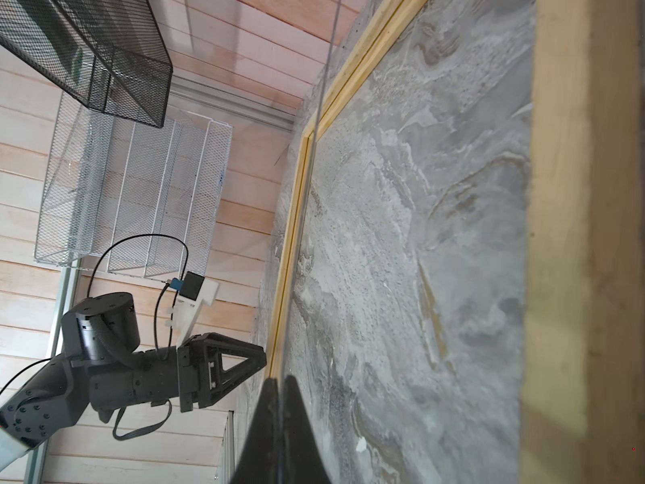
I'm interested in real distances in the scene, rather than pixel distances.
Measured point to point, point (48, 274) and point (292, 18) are 0.716m apart.
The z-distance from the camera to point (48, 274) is 0.534m.
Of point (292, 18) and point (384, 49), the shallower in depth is point (384, 49).
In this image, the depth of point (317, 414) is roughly 0.237m.
